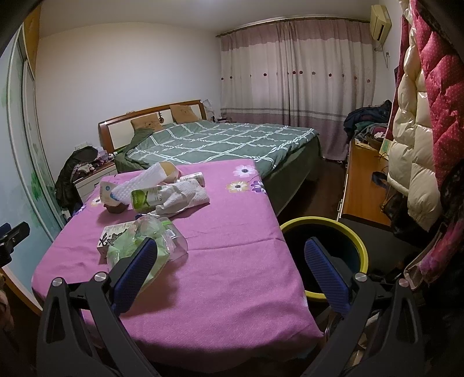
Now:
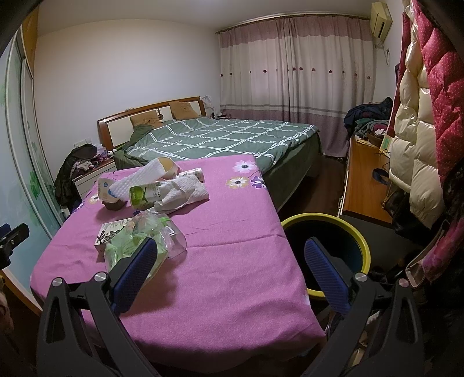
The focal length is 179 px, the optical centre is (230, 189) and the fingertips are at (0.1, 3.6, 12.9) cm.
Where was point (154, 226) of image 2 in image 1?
[157, 230]
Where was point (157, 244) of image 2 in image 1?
[158, 246]
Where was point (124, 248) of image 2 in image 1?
[127, 251]
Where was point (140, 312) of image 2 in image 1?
[142, 313]
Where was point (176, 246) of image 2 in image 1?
[177, 249]
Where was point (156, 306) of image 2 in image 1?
[158, 307]
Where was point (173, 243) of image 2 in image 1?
[175, 246]
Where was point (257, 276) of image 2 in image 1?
[256, 279]
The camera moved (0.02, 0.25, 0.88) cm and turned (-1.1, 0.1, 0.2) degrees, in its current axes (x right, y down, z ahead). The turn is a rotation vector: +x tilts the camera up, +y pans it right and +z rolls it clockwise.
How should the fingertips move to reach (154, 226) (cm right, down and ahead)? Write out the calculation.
In image 1: (157, 230)
Lens distortion: small
With the camera's turn undone = (157, 230) rotated by (1.1, -0.1, -0.2) degrees = (157, 227)
Parallax in x = 157 - 154 = 3 px, too small to triangulate
Estimated depth ≈ 26.0 cm
Right of the camera ≈ -11.9 cm
Down from the camera ≈ 5.9 cm
From the fingertips = (right, down, depth) - fingertips = (-11.9, 5.9, 26.0) - (0.1, 3.6, 12.9) = (-12.0, 2.3, 13.1) cm
Between the fingers? no
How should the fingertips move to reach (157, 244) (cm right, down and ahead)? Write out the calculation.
In image 1: (158, 246)
Lens distortion: small
With the camera's turn undone = (158, 246) rotated by (1.1, -0.1, -0.2) degrees = (158, 243)
Parallax in x = 158 - 157 = 1 px, too small to triangulate
Estimated depth ≈ 22.4 cm
Right of the camera ≈ -10.1 cm
Down from the camera ≈ 7.7 cm
From the fingertips = (right, down, depth) - fingertips = (-10.1, 7.7, 22.4) - (0.1, 3.6, 12.9) = (-10.2, 4.1, 9.5) cm
Between the fingers? no
